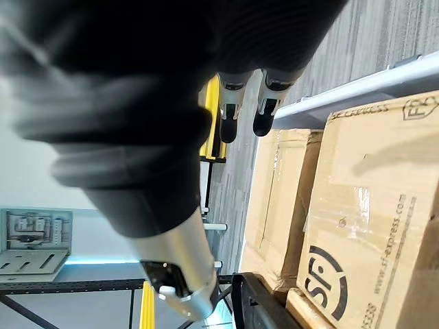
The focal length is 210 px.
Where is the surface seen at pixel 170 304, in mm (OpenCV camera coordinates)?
(-20, 62, 97)

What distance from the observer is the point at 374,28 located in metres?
0.674

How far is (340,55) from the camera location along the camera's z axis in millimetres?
792

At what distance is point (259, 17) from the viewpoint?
0.183 feet

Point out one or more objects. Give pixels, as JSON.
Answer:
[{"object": "black housing", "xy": [264, 309]}]

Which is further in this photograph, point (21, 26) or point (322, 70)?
point (322, 70)

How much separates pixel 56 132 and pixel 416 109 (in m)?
0.250

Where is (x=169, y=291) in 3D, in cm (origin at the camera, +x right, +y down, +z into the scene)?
(-1.9, 5.1, 8.9)

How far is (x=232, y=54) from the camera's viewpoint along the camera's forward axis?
0.066m

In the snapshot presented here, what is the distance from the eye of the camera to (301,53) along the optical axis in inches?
2.88

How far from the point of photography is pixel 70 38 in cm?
4.0

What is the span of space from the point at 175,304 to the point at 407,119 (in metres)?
0.234

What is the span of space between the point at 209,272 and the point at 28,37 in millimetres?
103

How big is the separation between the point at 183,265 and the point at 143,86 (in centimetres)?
7.2

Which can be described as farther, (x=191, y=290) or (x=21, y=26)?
(x=191, y=290)

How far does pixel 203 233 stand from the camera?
91 mm

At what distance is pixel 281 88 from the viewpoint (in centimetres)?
11.7

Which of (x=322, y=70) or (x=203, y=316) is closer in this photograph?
(x=203, y=316)
